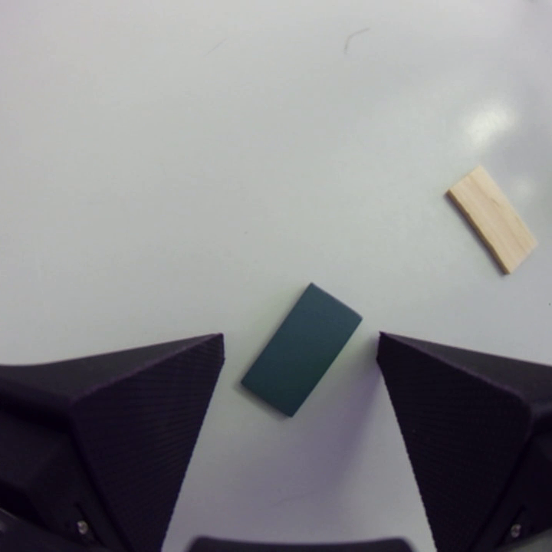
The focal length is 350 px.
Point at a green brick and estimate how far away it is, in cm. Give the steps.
Location: (303, 364)
Edges: (275, 332), (327, 369)
Size in pixels = √((327 − 275)² + (369 − 332)²) = 64 px
Real size ≈ 2.2 cm
Distance from the camera = focal length × real size / size in pixels = 350 × 2.2 / 64 = 12.0 cm
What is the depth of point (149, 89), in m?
0.138
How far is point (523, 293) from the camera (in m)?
0.115
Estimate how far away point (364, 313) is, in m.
0.117
